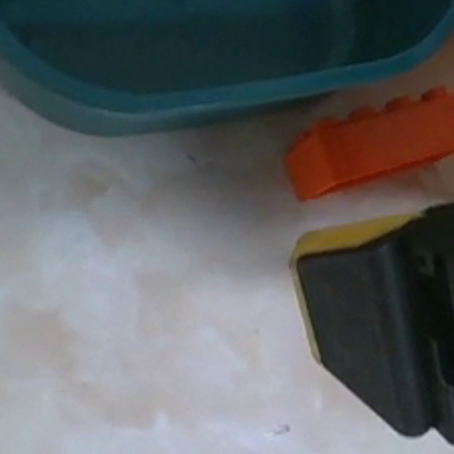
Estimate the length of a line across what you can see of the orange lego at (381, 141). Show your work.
Physical size ~ 2.4 cm
Edge pixels: (372, 109), (391, 176)
Size in the image = sqrt((391 - 372)**2 + (176 - 109)**2) = 70 px
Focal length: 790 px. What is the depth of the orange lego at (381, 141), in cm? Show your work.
Distance from the camera = focal length * physical size / size in the image = 790 * 2.4 / 70 = 27.1 cm
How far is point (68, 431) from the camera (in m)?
0.261
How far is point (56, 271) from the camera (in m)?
0.267
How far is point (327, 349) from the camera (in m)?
0.221
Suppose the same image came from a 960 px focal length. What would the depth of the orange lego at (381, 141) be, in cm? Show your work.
Distance from the camera = focal length * physical size / size in the image = 960 * 2.4 / 70 = 32.9 cm
